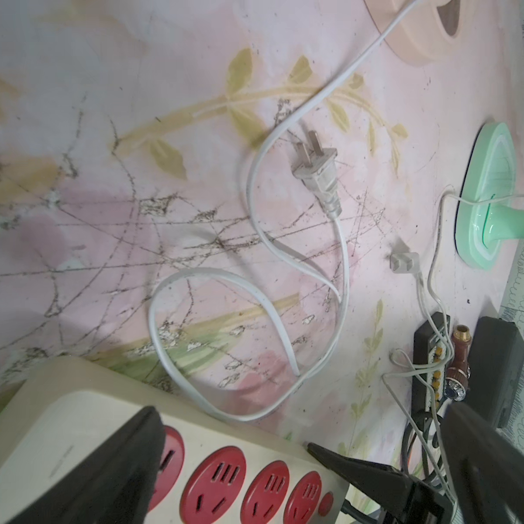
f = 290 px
1. The white two-prong plug at (316, 171): how far above or below the gripper axis, as the wrist camera sees it, in cm?
Up 4.5 centimetres.
2. How far laterally do the gripper fingers have to travel to be aligned with the white two-prong plug at (316, 171), in cm?
Right 0.9 centimetres.
3. How much distance separates the camera from the white two-prong plug at (316, 171), in cm?
20.0 centimetres.
